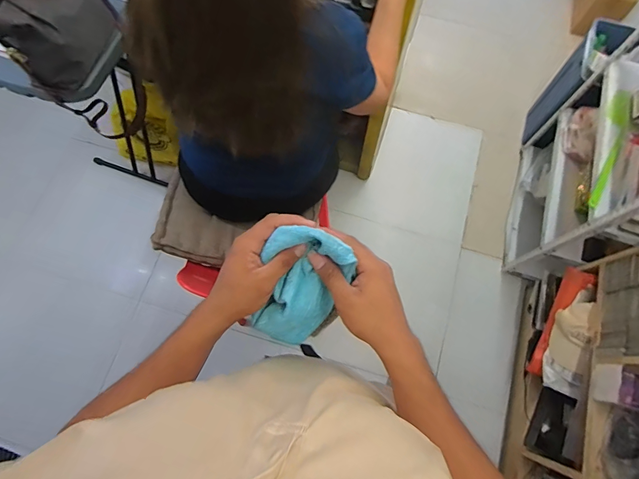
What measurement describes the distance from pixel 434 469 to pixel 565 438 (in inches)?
43.89

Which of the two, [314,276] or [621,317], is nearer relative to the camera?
[314,276]

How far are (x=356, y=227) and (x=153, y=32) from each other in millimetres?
1182

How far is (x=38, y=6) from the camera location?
0.807m

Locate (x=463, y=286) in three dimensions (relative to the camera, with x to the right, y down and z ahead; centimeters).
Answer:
(57.5, 19.0, 151.8)

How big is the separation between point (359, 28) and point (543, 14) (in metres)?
1.754

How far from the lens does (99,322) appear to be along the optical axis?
1.736 m

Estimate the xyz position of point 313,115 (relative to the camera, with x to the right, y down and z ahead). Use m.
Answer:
(-0.010, -0.224, 0.686)

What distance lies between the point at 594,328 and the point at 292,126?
3.317 feet

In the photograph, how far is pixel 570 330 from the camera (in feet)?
3.672

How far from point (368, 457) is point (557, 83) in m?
1.659

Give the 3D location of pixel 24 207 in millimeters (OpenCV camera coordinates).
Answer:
(-1236, -135, 1590)

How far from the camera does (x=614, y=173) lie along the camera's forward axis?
1.026 metres

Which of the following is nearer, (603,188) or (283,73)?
(283,73)

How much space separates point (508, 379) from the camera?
140.4 cm

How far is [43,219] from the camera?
5.362ft

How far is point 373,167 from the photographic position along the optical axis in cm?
166.4

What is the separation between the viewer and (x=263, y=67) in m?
0.582

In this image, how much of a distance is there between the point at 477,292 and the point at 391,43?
3.475ft

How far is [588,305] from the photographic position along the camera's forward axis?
1.106 m

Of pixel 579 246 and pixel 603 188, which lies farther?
pixel 579 246

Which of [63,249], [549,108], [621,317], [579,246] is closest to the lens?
[621,317]

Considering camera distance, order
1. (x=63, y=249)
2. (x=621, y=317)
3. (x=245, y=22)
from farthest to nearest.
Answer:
(x=63, y=249) > (x=621, y=317) > (x=245, y=22)
